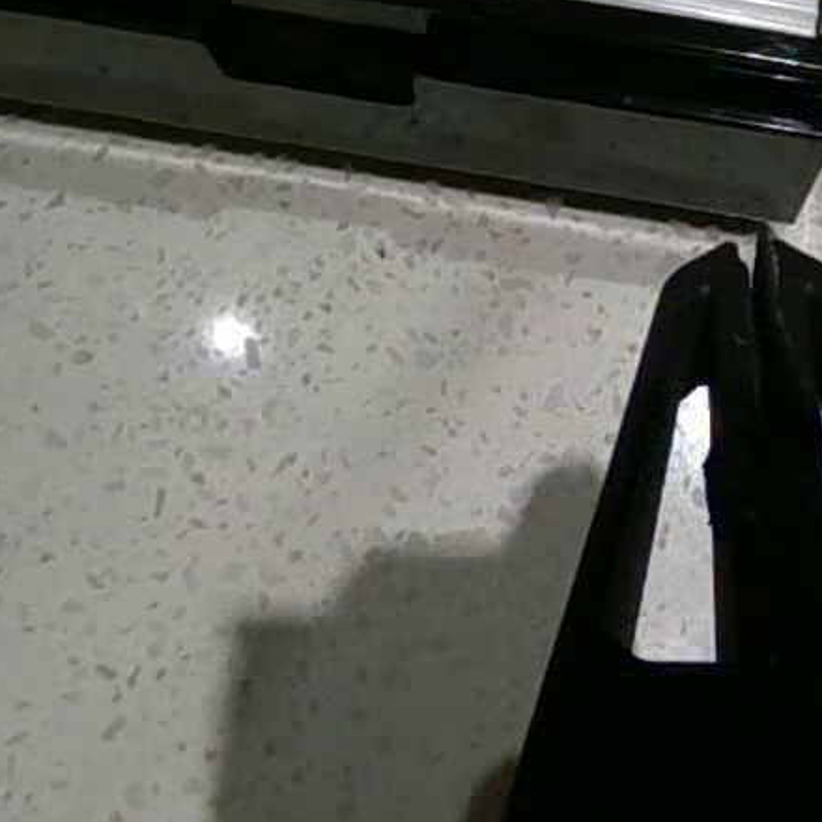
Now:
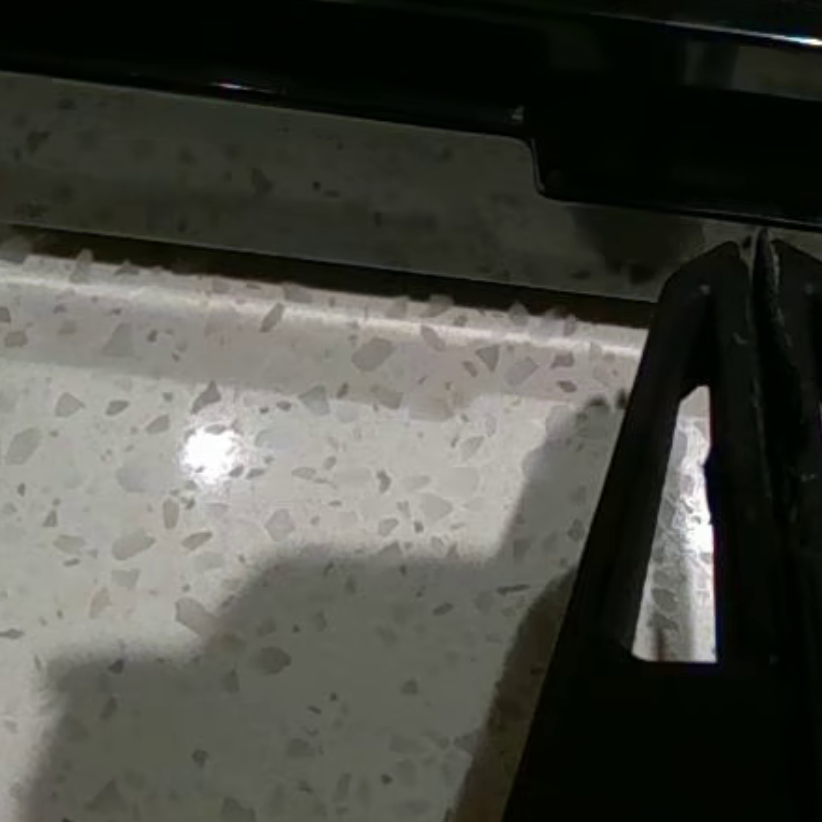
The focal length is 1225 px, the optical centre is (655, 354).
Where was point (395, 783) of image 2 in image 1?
[149, 429]
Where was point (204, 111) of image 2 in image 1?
[24, 20]
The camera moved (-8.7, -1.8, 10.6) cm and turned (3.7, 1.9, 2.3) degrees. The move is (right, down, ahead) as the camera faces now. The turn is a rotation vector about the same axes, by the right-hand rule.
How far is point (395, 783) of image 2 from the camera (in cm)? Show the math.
In image 1: (149, 429)
Lens distortion: small
With the camera's turn undone = (149, 429) rotated by (-3.7, -1.9, -2.3) degrees = (102, 532)
Disparity in x = 102 - 395 = -293 px
Pixels from centre = 102 - 655 = -553 px
Depth = (focal length * move right - pixels from centre * move ahead) / disparity = (1225 * (-8.7) - (-553) * 10.6) / (-293) = (-10657.5 - (-5861.8)) / (-293) = -4795.7 / (-293) = 16.4 cm
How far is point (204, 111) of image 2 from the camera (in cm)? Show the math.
In image 1: (24, 20)
Lens distortion: small
With the camera's turn undone = (24, 20) rotated by (-3.7, -1.9, -2.3) degrees = (-30, 125)
Disparity in x = -30 - 204 = -234 px
Pixels from centre = -30 - 655 = -685 px
Depth = (focal length * move right - pixels from centre * move ahead) / disparity = (1225 * (-8.7) - (-685) * 10.6) / (-234) = (-10657.5 - (-7261)) / (-234) = -3396.5 / (-234) = 14.5 cm
